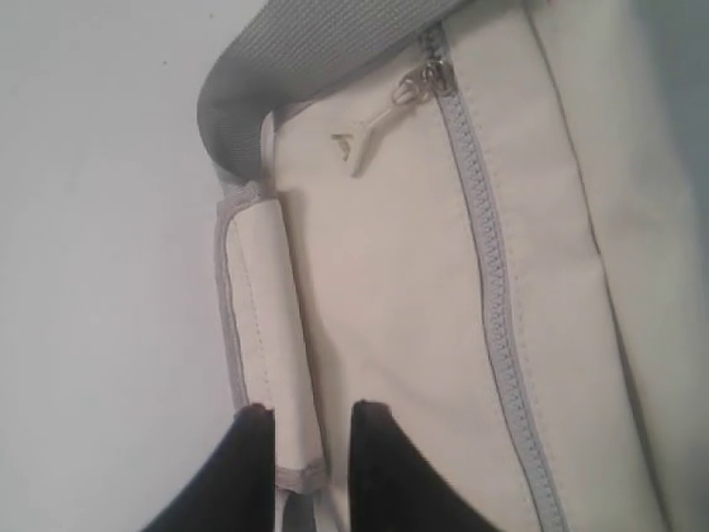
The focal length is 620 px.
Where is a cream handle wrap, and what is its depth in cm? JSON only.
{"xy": [266, 319], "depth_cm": 25.5}
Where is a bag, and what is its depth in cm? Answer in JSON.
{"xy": [405, 281], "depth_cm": 23.5}
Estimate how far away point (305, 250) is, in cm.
26.2
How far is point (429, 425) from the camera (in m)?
0.232
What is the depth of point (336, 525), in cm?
25.4
